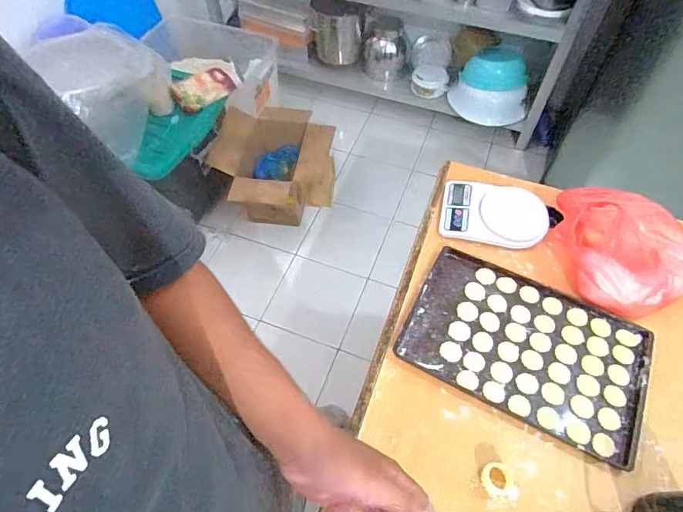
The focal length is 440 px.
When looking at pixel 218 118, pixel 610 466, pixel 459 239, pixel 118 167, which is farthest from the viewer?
pixel 218 118

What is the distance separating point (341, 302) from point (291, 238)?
0.331m

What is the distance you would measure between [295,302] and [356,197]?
0.543m

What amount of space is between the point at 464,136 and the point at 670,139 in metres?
0.849

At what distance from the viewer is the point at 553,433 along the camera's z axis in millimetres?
659

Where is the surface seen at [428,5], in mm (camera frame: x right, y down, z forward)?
(360, -1039, 1819)

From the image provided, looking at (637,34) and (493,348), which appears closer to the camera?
(493,348)

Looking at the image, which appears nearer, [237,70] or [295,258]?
[295,258]

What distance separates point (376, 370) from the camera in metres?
0.708

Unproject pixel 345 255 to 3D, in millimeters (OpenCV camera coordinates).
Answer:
(17, -2, 1739)

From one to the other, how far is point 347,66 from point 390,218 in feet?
2.892

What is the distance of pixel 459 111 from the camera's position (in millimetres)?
2113

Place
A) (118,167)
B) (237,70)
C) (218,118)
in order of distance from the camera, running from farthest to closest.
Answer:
(237,70) > (218,118) > (118,167)

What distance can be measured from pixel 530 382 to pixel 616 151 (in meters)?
1.711

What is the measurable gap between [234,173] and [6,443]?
1521 mm

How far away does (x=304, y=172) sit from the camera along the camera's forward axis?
1624mm

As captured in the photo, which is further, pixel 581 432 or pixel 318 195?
pixel 318 195

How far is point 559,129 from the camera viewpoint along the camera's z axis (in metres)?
2.047

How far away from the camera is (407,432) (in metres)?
0.663

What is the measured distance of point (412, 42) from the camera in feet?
7.126

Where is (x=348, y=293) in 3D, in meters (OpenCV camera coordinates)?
(0.025, 0.145, 1.703)

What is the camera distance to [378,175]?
201.5 cm

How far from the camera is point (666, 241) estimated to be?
809 millimetres
